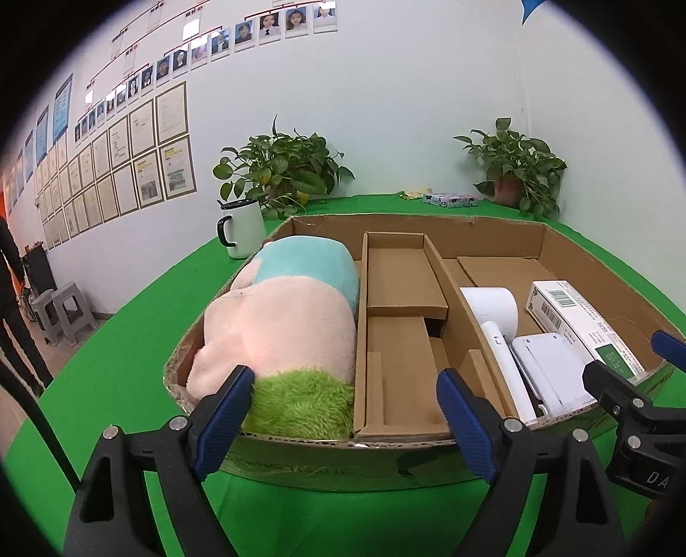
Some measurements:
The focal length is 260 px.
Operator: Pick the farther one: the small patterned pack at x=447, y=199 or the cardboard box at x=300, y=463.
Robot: small patterned pack
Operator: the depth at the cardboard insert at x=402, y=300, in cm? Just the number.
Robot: 22.0
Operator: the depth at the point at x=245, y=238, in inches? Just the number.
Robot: 18.5
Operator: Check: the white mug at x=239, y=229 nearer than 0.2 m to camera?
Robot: no
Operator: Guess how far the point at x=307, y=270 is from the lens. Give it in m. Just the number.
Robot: 0.170
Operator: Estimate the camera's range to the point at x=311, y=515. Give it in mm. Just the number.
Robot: 114
